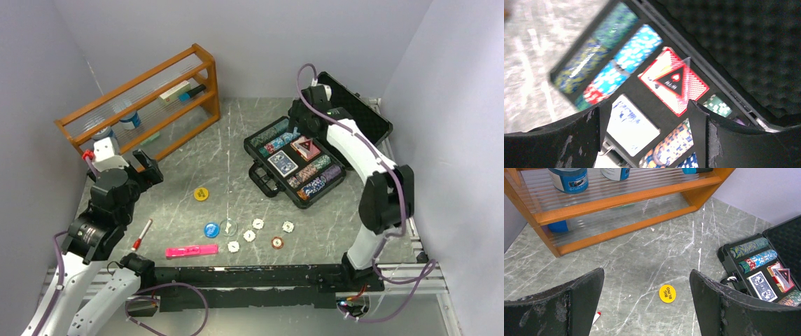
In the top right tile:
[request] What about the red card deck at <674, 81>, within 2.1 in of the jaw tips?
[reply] nope
